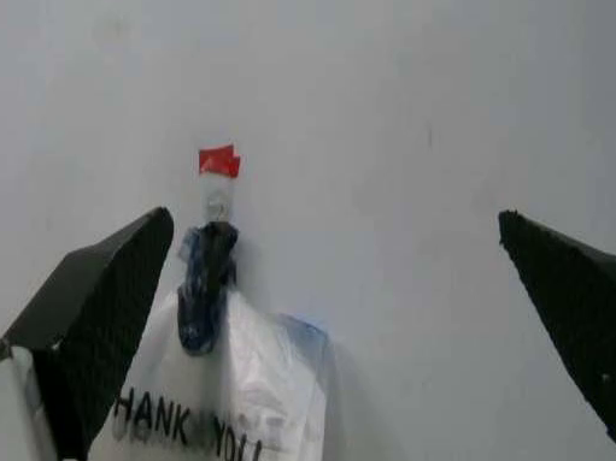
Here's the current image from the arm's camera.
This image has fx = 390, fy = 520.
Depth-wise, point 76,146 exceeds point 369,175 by 112 mm.
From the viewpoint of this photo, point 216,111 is 508 mm away.
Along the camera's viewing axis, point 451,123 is 433 mm out.
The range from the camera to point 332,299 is 444 mm.
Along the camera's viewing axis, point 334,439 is 424 mm out.
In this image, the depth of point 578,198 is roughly 396 mm.
